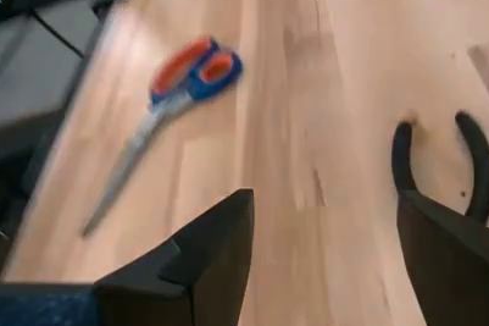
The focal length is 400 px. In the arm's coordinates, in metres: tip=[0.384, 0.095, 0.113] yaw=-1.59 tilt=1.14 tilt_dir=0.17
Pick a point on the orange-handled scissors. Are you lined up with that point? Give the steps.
Orange-handled scissors: at (162, 114)
Going straight down, the gripper lands at: (399, 322)
Offset right in the picture ≈ -0.163 m
Offset up in the picture ≈ 0.179 m
Picture right, in the arm's axes = (cos(yaw), sin(yaw)) = (cos(-1.59), sin(-1.59)) = (-0.019, -1.000)
Picture up, in the arm's axes = (-sin(yaw), cos(yaw)) = (1.000, -0.019)
Move = offset right × picture right + offset up × picture up = -0.163 × (-0.019, -1.000) + 0.179 × (1.000, -0.019) = (0.182, 0.160) m
Goal = tip + move = (0.384, 0.095) + (0.182, 0.160) = (0.566, 0.255) m
Distance to move = √(0.182² + 0.160²) = 0.242 m
Lined up (within 0.02 m)? 0.242 ≥ 0.02, so no
